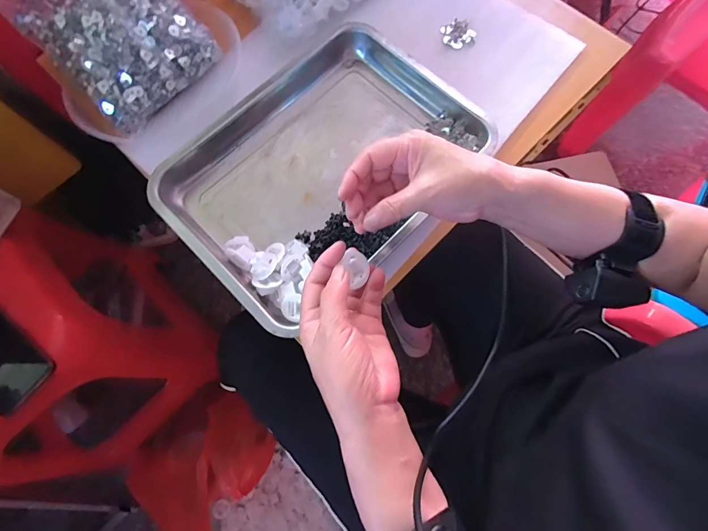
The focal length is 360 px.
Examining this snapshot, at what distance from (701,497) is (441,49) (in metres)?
0.558

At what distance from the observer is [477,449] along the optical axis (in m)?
0.369

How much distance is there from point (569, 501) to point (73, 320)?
61.0 centimetres

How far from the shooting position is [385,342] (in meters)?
0.322

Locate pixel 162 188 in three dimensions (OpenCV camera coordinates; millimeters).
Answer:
(-231, -93, 437)

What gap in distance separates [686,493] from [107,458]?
39.48 inches

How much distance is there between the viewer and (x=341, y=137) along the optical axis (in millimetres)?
498

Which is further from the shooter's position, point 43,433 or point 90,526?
point 90,526

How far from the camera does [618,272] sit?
332mm

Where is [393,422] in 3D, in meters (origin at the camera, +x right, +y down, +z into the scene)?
(0.030, 0.121, 0.279)

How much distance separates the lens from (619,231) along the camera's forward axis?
1.049 feet

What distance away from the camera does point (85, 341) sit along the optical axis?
1.686ft

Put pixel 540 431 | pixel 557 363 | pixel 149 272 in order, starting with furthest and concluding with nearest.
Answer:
pixel 149 272 → pixel 557 363 → pixel 540 431

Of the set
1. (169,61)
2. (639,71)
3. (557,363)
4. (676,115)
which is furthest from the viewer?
(676,115)

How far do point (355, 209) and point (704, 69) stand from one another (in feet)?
2.762

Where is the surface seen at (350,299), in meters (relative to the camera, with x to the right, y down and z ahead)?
(-0.004, 0.033, 0.356)

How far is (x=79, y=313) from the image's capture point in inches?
20.97

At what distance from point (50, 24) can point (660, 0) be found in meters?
1.464

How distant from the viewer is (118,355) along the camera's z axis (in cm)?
56.3

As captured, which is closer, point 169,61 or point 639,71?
point 169,61

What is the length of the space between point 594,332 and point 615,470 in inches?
9.24

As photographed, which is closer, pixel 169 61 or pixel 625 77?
pixel 169 61

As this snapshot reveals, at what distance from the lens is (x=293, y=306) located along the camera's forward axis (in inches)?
16.13
